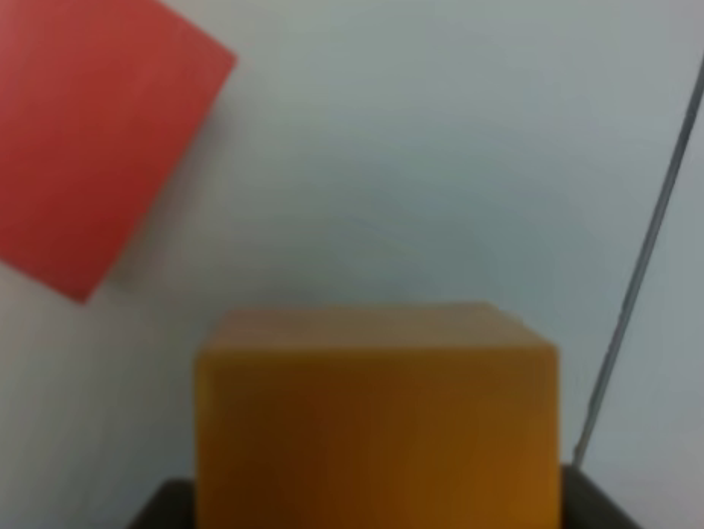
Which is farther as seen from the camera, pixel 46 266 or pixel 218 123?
pixel 218 123

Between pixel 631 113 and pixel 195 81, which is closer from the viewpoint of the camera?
pixel 195 81

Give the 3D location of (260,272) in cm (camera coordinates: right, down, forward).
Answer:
(-1.7, 0.2, 16.9)

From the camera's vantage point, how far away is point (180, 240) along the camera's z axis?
162 mm

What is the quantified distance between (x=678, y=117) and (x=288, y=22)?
0.291ft

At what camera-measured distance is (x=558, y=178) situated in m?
0.191

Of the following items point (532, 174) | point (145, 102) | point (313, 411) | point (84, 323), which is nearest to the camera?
point (313, 411)

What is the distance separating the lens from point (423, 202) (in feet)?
0.591

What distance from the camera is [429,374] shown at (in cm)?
10.4

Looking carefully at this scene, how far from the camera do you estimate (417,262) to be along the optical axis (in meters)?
0.181

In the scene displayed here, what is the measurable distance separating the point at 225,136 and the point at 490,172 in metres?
0.055

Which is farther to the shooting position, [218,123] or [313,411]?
[218,123]

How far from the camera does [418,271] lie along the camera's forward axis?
0.181 m

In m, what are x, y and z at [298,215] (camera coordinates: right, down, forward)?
(-0.010, -0.009, 0.170)

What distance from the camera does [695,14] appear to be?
7.82 inches

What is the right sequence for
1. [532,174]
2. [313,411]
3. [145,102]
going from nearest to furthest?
[313,411]
[145,102]
[532,174]

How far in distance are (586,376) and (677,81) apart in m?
0.065

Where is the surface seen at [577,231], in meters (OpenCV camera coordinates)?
(0.047, -0.007, 0.194)

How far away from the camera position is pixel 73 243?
0.122m

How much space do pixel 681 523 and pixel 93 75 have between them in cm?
16.5

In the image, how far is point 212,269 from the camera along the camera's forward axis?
16.5 centimetres

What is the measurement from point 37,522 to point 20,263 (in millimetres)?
60

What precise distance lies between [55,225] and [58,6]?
0.028 metres
